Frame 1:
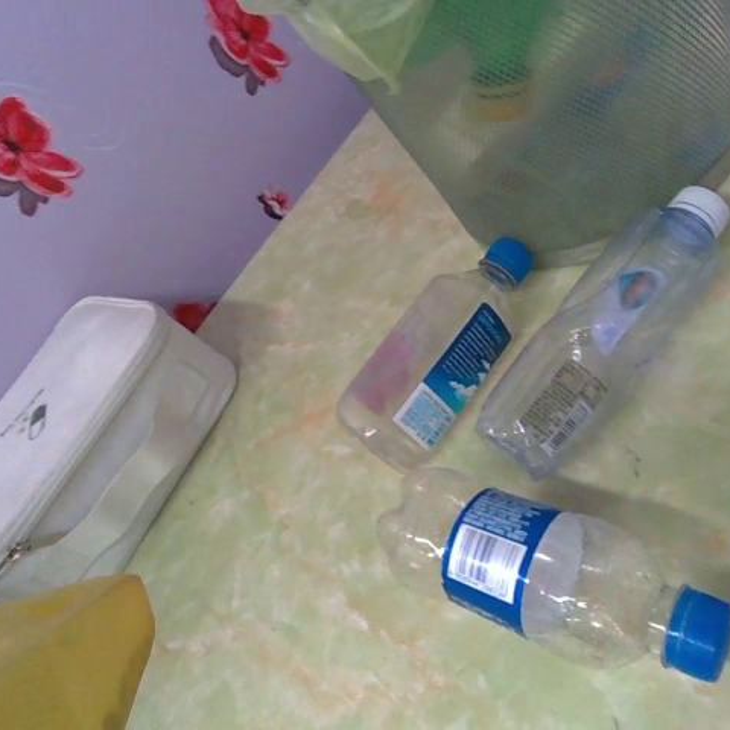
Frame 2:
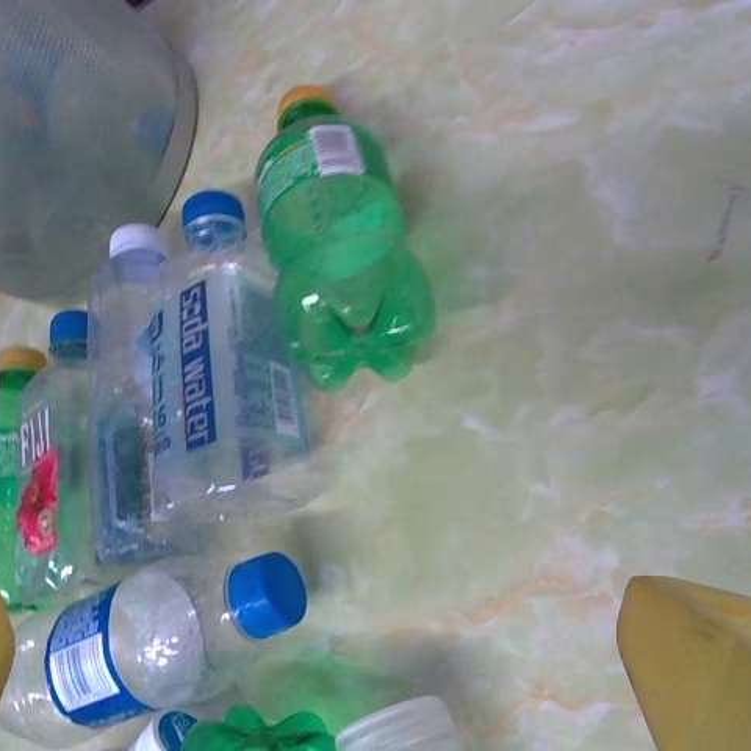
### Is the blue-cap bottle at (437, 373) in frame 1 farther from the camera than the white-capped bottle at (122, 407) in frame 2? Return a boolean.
True

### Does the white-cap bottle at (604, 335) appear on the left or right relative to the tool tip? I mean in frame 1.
Right.

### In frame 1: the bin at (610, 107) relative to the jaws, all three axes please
Right: 3.5 in / up: 2.6 in / forward: 10.2 in.

